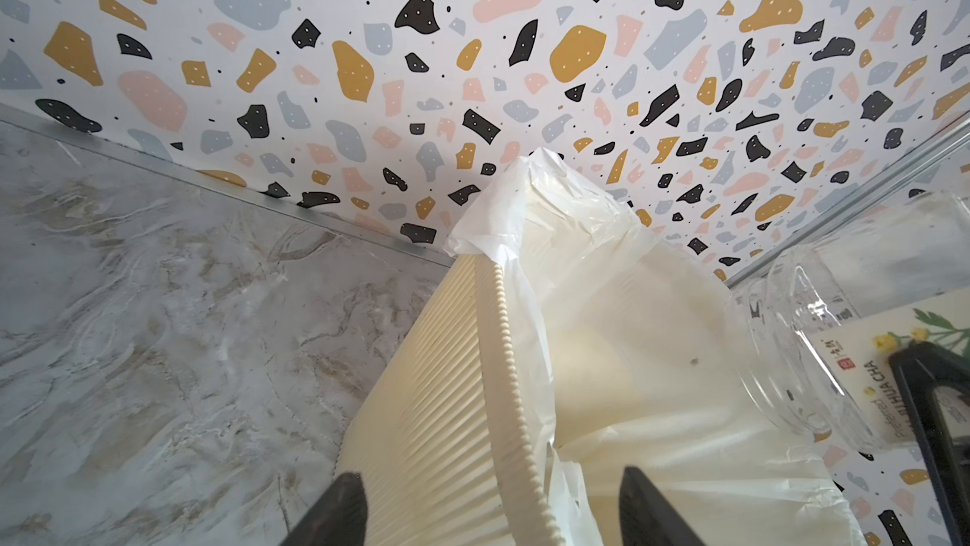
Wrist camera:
Which direction and how far sideways to align the fingertips with the cream ribbed bin located at (443,411), in inches?
left: 0.9
